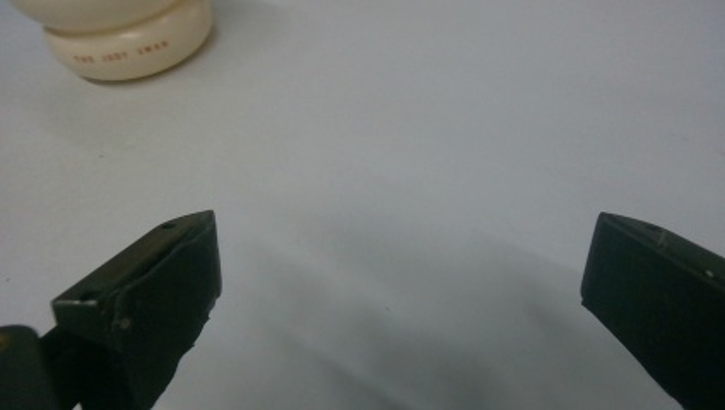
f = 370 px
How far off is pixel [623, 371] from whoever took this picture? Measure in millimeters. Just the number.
117

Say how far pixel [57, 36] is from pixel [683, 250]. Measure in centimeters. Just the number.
29.4

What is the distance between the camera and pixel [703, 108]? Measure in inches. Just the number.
7.3

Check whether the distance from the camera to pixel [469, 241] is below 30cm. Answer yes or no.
Yes.

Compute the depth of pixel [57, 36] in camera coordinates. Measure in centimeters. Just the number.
21.2

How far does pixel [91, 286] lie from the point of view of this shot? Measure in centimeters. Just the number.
6.0

